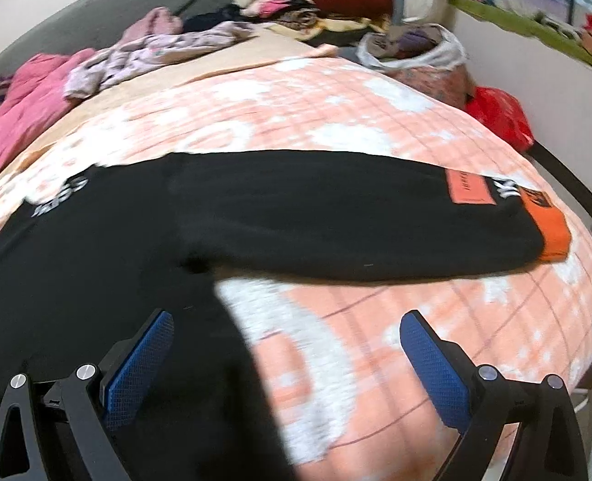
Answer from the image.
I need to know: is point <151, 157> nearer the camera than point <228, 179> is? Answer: No
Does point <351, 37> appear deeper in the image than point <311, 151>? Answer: Yes
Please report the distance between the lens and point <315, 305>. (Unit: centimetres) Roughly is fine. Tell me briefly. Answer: Approximately 17 centimeters.
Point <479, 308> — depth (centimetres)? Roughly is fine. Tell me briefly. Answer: Approximately 16 centimeters.
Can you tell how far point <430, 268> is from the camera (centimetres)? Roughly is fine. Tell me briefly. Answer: Depth: 17 centimeters.
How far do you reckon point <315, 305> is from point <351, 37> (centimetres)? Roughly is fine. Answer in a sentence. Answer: It's about 163 centimeters.
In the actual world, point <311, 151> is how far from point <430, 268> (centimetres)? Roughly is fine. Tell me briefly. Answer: 15 centimeters
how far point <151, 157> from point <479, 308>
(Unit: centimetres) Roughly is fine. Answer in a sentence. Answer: That's roughly 37 centimeters.
